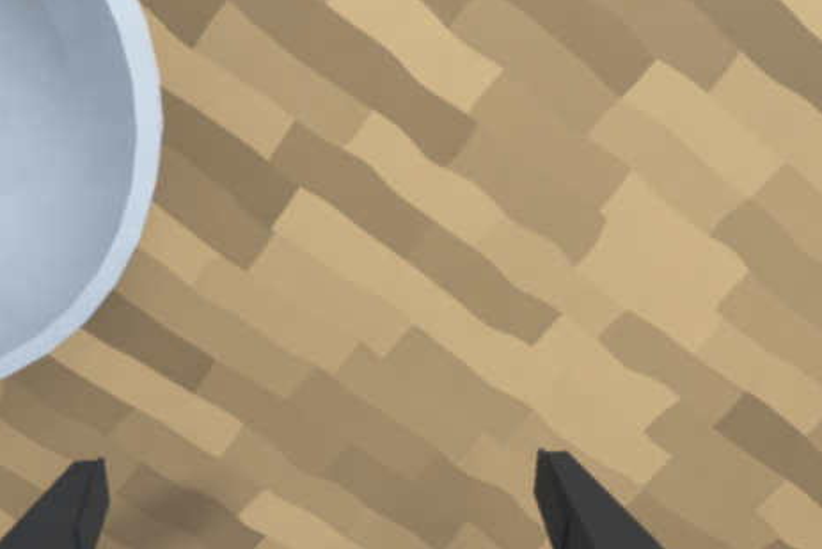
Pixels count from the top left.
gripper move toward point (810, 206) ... 9.0 centimeters to the right, 3.1 centimeters up, 3.6 centimeters forward.
